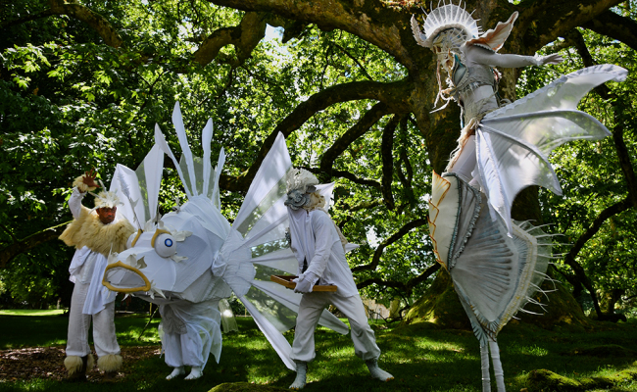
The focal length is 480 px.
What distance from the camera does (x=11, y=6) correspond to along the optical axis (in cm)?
994

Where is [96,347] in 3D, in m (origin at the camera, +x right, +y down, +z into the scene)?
(-2.43, 1.66, 5.29)

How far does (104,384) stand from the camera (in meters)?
5.12

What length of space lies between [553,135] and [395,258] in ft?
42.6

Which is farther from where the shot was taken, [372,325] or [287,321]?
[372,325]

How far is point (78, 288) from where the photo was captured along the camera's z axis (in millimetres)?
5648

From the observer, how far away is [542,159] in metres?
3.13

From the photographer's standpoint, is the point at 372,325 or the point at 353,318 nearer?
the point at 353,318

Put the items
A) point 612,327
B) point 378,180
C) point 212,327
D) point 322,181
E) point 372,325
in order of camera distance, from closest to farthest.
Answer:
point 212,327 < point 612,327 < point 322,181 < point 372,325 < point 378,180

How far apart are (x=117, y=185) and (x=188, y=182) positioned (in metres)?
1.00

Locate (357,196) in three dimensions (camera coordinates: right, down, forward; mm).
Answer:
(1253, 16, 15625)

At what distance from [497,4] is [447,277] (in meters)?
4.49

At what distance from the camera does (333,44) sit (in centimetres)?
1268

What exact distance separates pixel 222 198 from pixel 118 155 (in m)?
4.99

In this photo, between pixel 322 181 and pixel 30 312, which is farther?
pixel 30 312

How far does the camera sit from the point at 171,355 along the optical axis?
215 inches

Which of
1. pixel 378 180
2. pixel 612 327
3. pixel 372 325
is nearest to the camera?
pixel 612 327

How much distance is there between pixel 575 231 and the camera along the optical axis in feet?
52.9

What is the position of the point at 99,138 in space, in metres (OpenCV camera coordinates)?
(-3.78, -0.99, 8.33)

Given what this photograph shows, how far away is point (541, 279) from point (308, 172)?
93.6 inches

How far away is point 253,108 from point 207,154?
29.3 feet

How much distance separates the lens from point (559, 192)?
286 cm

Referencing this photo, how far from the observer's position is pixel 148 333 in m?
11.2
